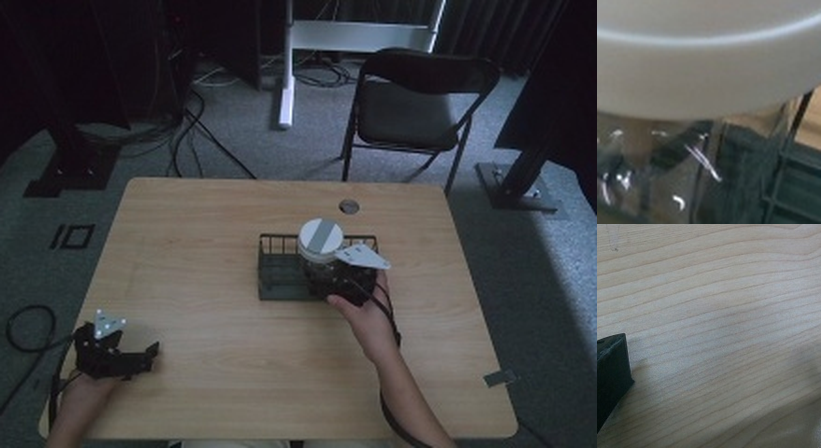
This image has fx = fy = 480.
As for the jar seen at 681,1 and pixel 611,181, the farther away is pixel 611,181.
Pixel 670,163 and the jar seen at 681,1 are 4.5 cm apart.
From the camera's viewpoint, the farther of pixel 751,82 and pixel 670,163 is pixel 670,163.
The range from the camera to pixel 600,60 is 7.0 cm.
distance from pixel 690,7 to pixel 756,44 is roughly 1.2 cm
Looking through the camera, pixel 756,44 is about 7.1 cm away.
